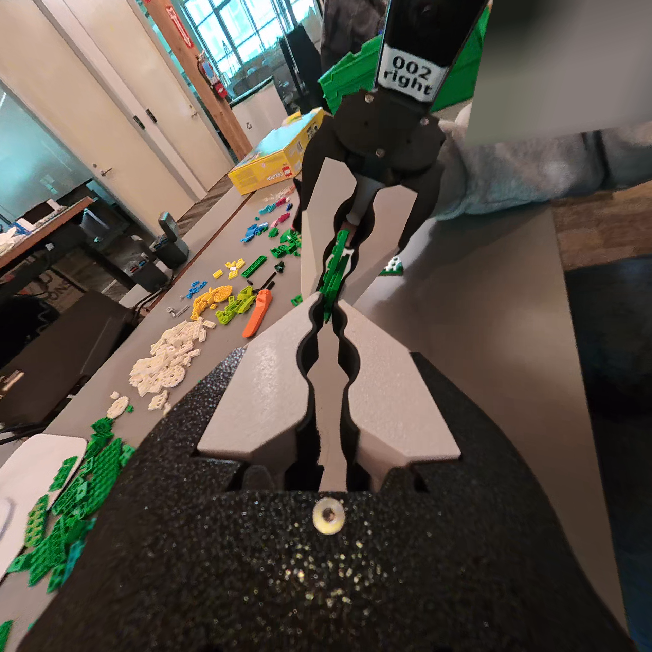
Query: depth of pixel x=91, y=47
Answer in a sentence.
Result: It's about 319.2 cm away.
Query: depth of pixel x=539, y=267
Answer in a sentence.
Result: It's about 22.1 cm away.
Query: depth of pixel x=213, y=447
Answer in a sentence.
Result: It's about 6.5 cm away.
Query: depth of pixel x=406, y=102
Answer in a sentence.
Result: It's about 18.5 cm away.
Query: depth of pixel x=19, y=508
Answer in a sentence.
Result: It's about 29.1 cm away.
